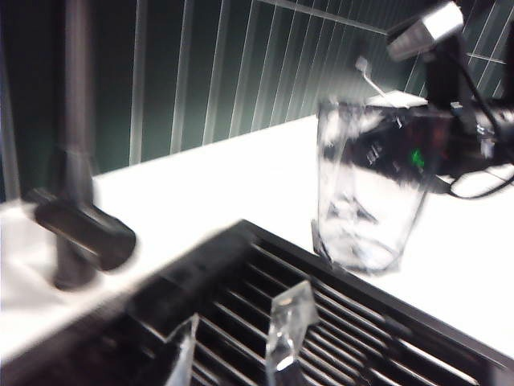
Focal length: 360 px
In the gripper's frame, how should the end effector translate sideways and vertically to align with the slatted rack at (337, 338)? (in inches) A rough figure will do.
Move the gripper 4 inches to the right and 12 inches down.

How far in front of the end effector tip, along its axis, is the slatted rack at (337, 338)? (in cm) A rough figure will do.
About 25 centimetres along the axis.

